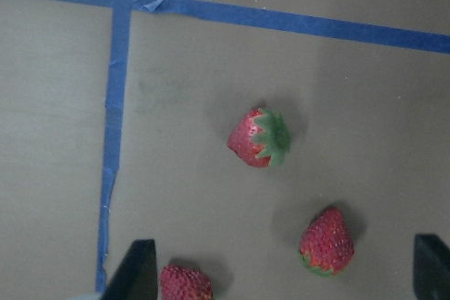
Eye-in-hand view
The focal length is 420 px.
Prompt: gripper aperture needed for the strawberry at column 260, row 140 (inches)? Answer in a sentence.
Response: The span of the strawberry at column 260, row 140 from edge to edge is 1.1 in.

